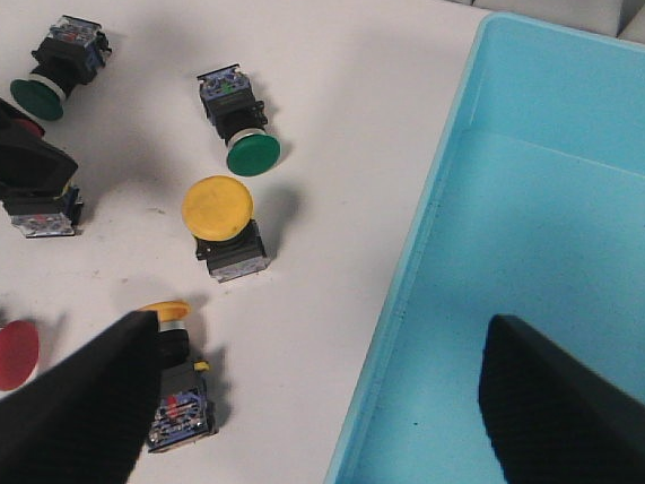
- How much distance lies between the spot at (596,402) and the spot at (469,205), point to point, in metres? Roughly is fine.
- 0.31 m
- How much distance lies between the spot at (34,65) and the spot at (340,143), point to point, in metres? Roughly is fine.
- 0.25 m
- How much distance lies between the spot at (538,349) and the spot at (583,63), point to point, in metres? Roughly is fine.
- 0.28 m
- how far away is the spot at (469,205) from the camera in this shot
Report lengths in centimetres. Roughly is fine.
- 38 cm
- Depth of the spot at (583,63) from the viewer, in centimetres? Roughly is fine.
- 32 cm
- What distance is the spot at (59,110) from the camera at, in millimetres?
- 405 mm
